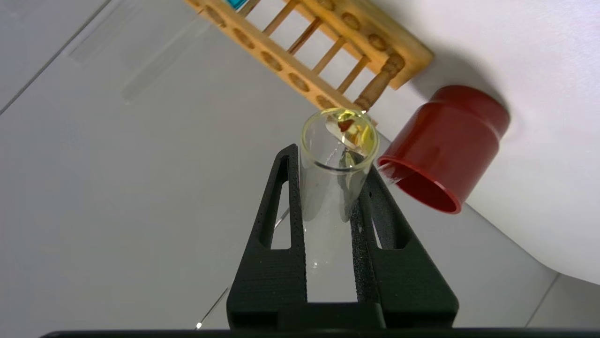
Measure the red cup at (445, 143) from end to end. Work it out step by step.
Physical size ≈ 11.3 cm
Edge pixels: (412, 196), (479, 90)
Apparent size = √((479 - 412)² + (196 - 90)²) = 125 px
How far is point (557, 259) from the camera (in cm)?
42.8
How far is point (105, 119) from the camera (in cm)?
42.2
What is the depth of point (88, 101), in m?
0.42
